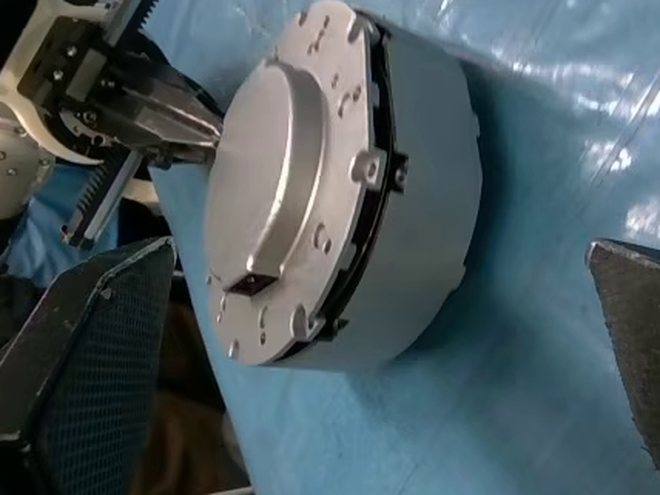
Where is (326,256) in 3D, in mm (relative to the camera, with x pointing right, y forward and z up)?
(-1, 120, -2)

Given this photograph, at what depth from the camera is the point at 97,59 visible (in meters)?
0.208

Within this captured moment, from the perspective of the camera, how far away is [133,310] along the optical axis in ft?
0.273

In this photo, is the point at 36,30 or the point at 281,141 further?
the point at 36,30

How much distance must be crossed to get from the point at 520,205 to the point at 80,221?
171mm

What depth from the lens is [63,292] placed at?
0.074 m

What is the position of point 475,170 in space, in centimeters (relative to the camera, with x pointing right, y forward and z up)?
(3.1, 12.9, 1.6)

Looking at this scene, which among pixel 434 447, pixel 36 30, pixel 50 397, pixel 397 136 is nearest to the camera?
pixel 50 397

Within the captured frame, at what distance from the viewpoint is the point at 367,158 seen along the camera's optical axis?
113mm

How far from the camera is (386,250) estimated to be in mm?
120

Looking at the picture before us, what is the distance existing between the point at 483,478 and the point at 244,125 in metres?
0.099

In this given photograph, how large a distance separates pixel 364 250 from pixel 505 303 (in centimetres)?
3.8

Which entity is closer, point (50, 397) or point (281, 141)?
point (50, 397)

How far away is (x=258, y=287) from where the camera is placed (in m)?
0.141

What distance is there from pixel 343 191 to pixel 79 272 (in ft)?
0.179

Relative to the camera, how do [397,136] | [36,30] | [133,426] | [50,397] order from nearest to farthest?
[50,397], [133,426], [397,136], [36,30]

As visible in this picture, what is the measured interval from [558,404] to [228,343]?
7.8cm

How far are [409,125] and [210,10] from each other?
27.1cm

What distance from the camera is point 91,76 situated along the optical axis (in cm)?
20.9

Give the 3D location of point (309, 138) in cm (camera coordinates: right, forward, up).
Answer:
(-0.4, 12.7, 2.3)

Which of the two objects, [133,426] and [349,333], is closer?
[133,426]

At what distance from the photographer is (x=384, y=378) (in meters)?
0.170

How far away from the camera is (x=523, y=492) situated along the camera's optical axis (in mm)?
128
